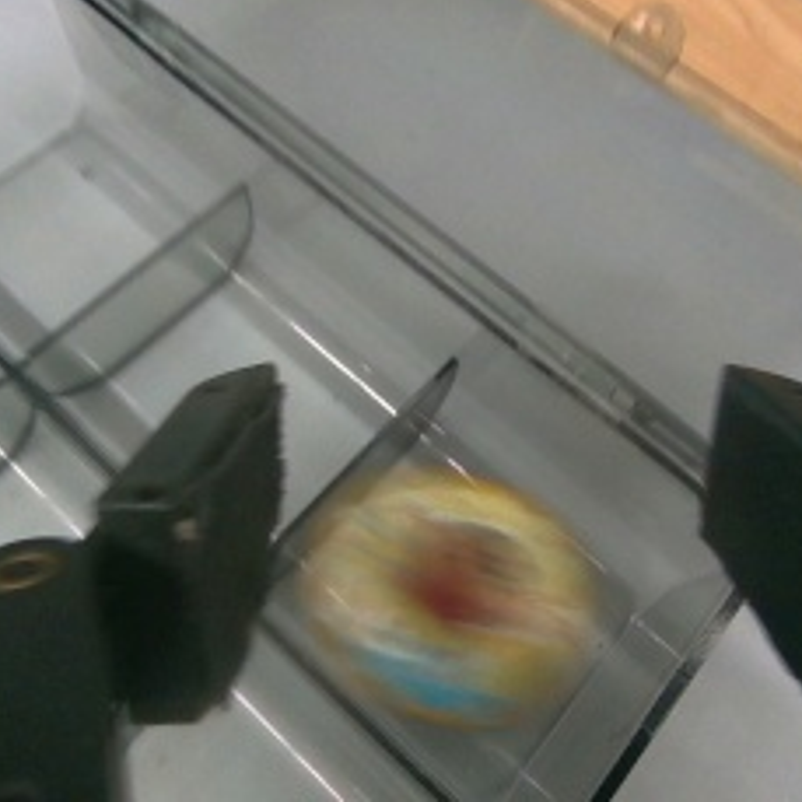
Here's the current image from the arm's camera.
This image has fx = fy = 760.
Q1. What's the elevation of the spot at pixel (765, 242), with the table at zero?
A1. around 0.0 centimeters

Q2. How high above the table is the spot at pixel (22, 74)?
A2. around 2.4 centimeters

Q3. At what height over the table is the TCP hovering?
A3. around 5.5 centimeters

